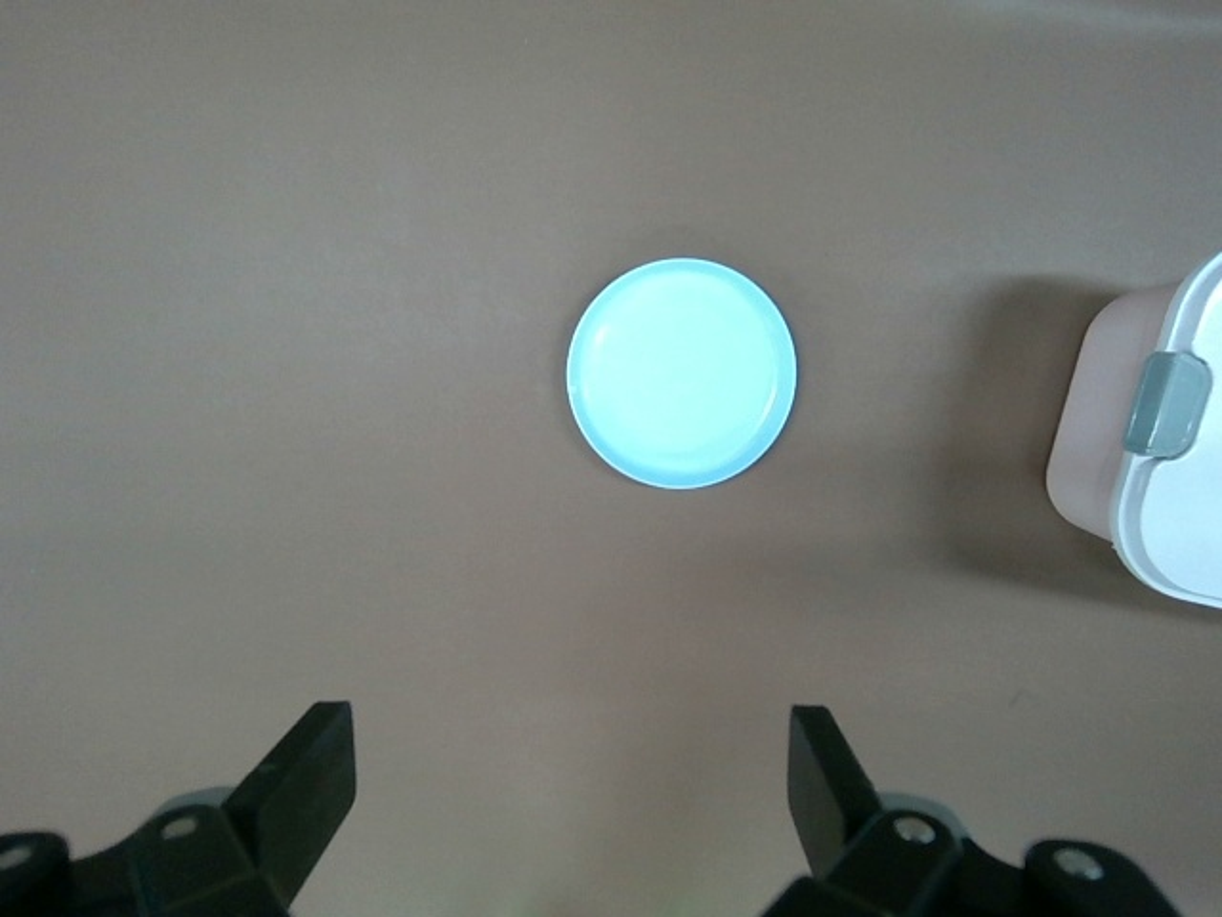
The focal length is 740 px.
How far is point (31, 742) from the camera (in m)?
0.680
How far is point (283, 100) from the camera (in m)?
0.596
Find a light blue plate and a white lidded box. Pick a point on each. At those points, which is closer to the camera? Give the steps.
Light blue plate: at (682, 373), depth ~ 61.2 cm
White lidded box: at (1169, 469), depth ~ 46.5 cm
Comparison: 46.5 < 61.2
Closer to the camera: white lidded box
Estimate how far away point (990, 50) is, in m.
0.578
